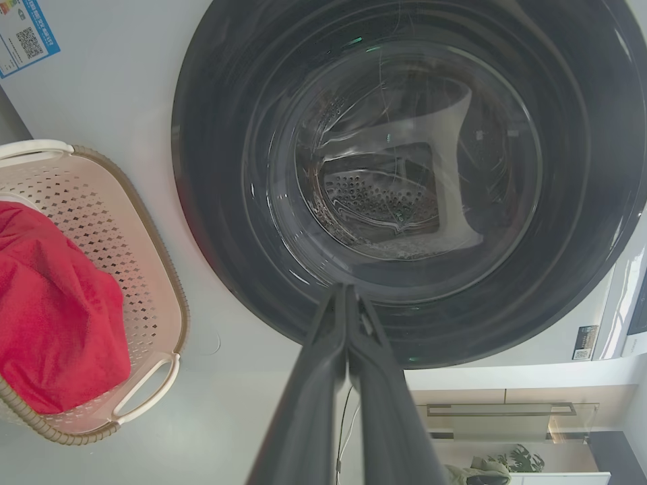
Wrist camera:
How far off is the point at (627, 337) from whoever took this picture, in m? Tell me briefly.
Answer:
Around 0.361 metres.
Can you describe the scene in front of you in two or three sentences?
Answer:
I'm looking at a white washing machine with a large, dark, round door that has a glass centre. To the left is a pale perforated basket with red fabric in it. My gripper reaches in from the bottom of the view, and part of a room with a plant shows at the lower right.
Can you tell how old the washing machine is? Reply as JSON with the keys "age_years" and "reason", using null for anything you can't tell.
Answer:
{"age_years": null, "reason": "I can't tell the machine's age from the photo."}
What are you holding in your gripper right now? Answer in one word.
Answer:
Nothing
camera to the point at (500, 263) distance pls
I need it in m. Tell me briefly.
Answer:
0.358 metres.
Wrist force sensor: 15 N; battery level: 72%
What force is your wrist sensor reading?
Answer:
It reads 15 N.
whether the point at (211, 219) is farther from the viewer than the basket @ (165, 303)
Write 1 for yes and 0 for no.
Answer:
0
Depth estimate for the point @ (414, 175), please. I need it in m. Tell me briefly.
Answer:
About 0.385 metres.
